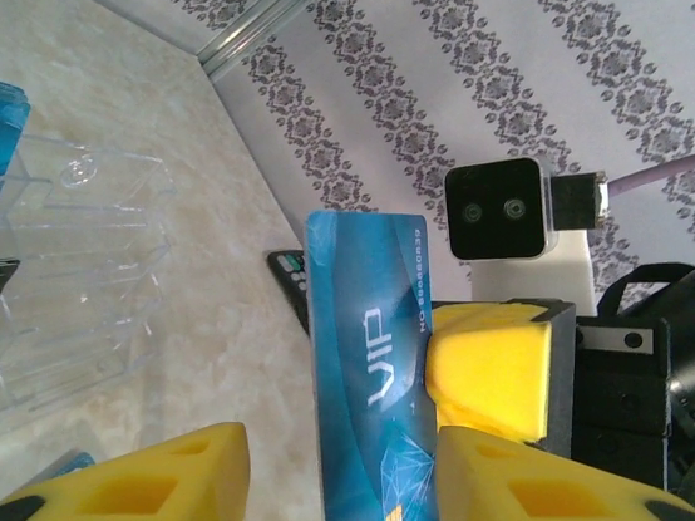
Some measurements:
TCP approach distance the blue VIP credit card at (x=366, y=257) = 27 millimeters
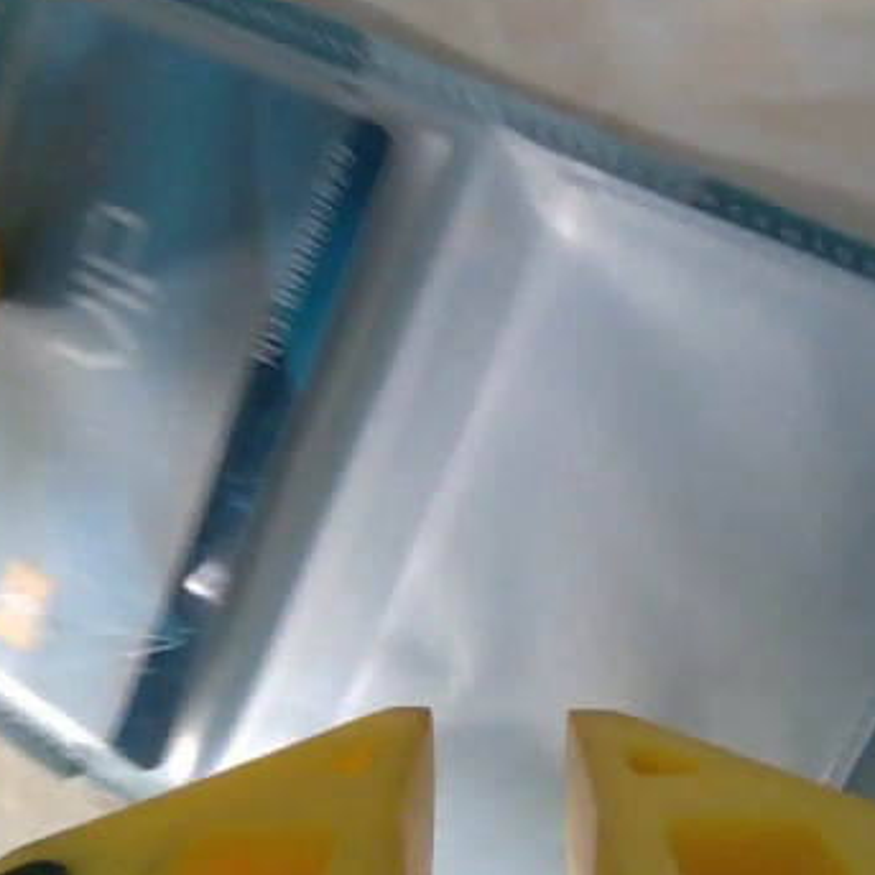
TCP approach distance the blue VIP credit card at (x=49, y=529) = 39 millimeters
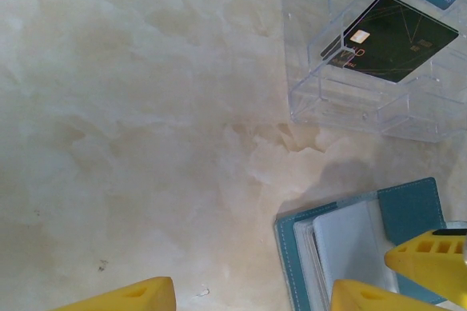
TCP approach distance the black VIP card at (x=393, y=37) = 157 millimeters
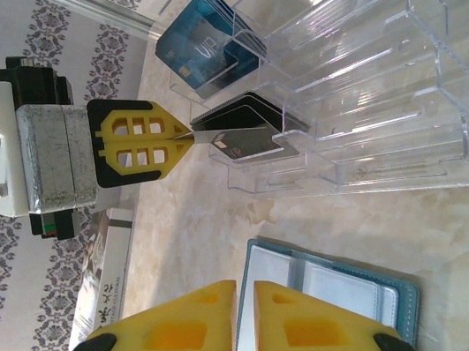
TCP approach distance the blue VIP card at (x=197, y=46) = 186 millimeters
